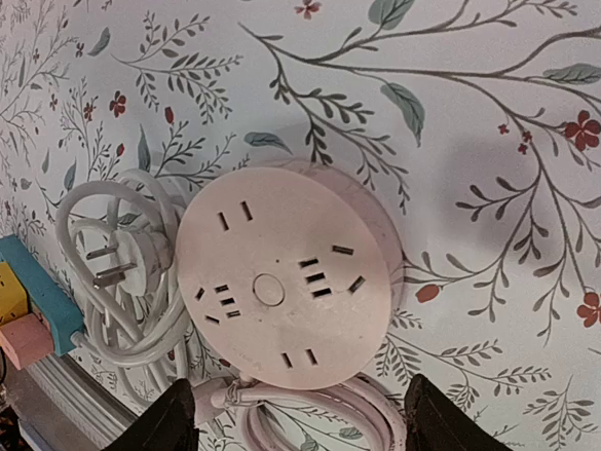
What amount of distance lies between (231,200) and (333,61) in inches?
2.82

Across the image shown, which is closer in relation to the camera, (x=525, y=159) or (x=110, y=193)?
(x=525, y=159)

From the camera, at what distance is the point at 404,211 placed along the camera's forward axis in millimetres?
139

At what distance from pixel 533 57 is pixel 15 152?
41.4 cm

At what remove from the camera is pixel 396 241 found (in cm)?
13.6

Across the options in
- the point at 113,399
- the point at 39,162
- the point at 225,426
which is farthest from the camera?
the point at 113,399

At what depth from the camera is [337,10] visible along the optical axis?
0.128 m

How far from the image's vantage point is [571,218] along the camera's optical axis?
111 millimetres

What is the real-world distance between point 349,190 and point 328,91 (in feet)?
0.146

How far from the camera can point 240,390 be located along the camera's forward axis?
0.572 feet

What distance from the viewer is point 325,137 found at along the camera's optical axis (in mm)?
145

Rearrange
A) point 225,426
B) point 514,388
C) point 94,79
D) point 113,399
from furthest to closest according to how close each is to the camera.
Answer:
point 113,399 > point 225,426 > point 94,79 > point 514,388

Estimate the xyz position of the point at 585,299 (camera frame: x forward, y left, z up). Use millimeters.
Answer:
(114, -122, -33)

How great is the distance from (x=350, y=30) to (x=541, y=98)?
82 mm

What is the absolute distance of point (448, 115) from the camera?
0.123 meters

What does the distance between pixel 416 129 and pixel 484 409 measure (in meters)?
0.139

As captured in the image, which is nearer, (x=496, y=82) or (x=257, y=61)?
(x=496, y=82)

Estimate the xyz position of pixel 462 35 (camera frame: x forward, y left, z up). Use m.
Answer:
(0.112, -0.063, 0.073)

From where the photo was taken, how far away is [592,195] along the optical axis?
4.14 inches

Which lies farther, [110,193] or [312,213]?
[110,193]

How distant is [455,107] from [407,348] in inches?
4.27

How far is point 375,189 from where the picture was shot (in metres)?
0.142

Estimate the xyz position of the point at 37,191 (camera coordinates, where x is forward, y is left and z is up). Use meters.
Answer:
(0.260, 0.243, 0.030)
